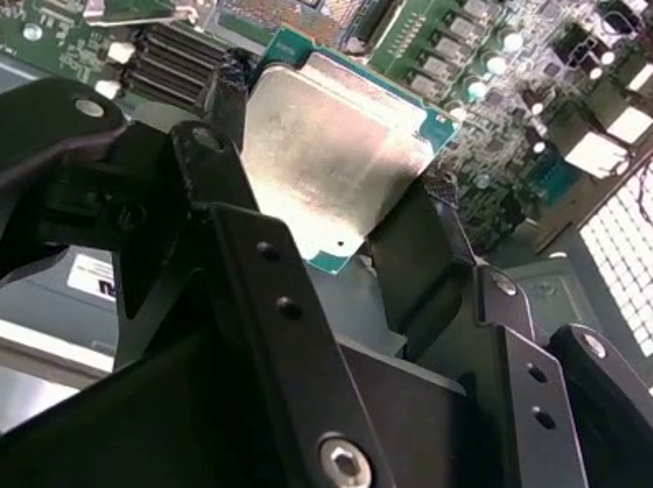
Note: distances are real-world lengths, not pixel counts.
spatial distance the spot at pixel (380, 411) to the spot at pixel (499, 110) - 25.4 cm.
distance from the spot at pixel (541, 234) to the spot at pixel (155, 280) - 26.8 cm.
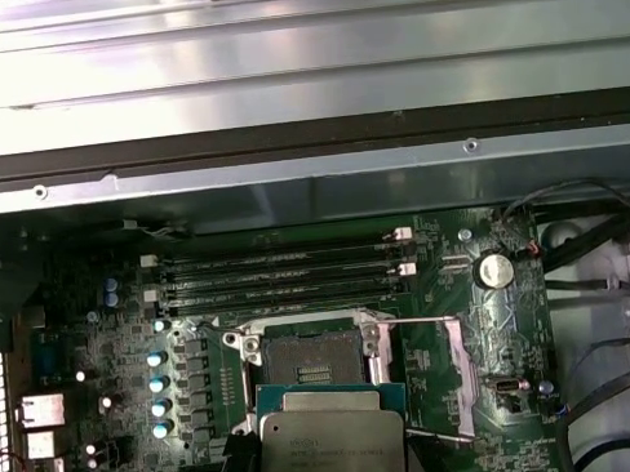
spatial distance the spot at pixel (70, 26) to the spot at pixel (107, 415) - 25.5 cm.
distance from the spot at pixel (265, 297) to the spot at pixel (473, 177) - 13.9 cm.
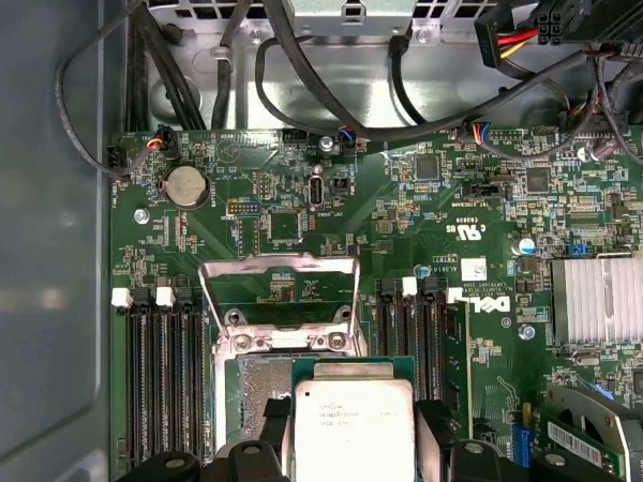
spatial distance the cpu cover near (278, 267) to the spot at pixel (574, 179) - 16.2 cm.
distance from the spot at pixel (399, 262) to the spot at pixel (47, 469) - 17.5 cm.
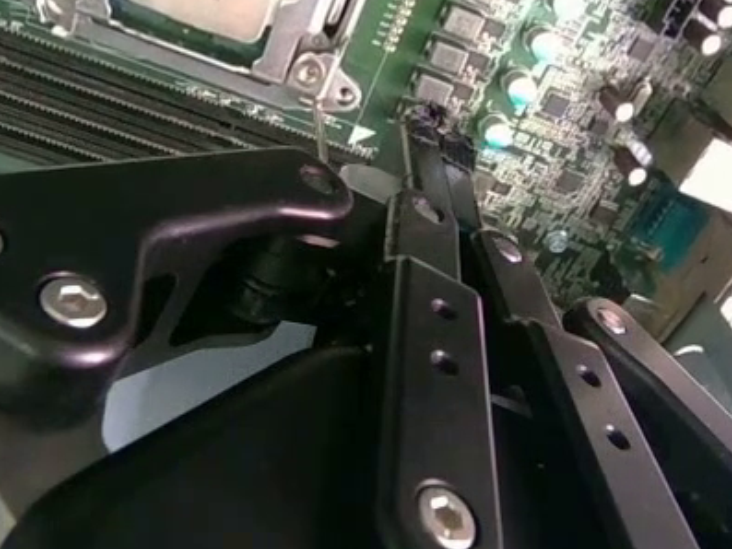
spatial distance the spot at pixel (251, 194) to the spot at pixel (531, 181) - 14.4 cm.
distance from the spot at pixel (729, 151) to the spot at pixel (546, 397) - 12.9 cm.
